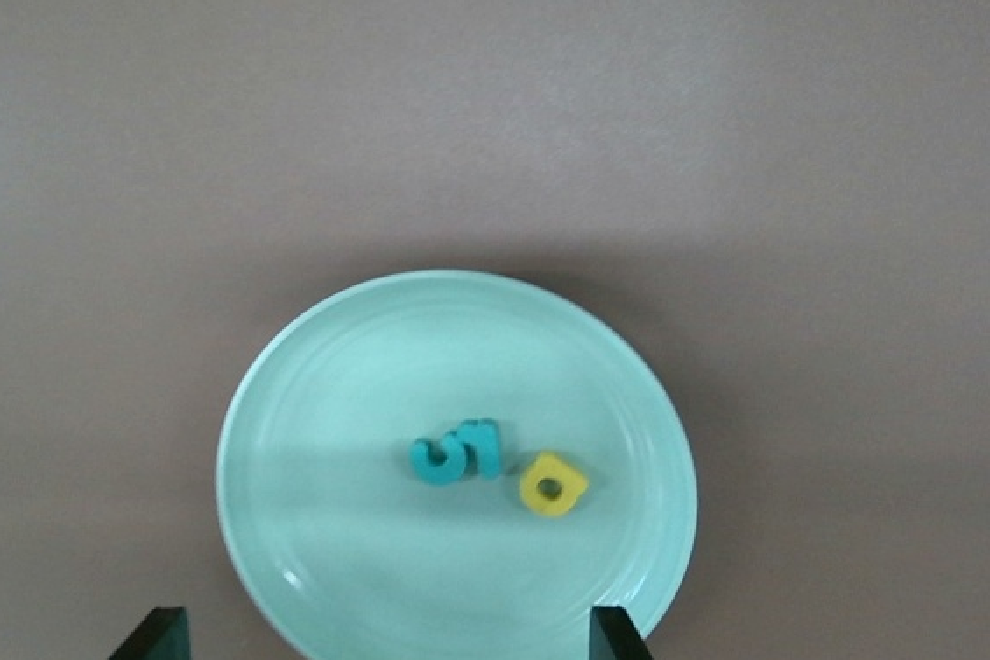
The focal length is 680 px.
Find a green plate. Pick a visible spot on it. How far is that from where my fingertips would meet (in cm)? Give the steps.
Where the fingertips would meet: at (392, 621), depth ~ 16.4 cm
Green plate: at (442, 597), depth ~ 31.0 cm
Ahead = object depth - fingertip depth = 31.0 - 16.4 = 14.6 cm
Right of the fingertips ~ 1.4 cm
Down from the fingertips ~ 4.5 cm
Distance = sqrt(ahead**2 + right**2 + down**2) = sqrt(14.6**2 + 1.4**2 + 4.5**2) = 15.3 cm
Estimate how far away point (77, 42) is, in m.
0.276
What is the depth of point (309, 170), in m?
0.278
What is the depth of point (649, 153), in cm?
26.1
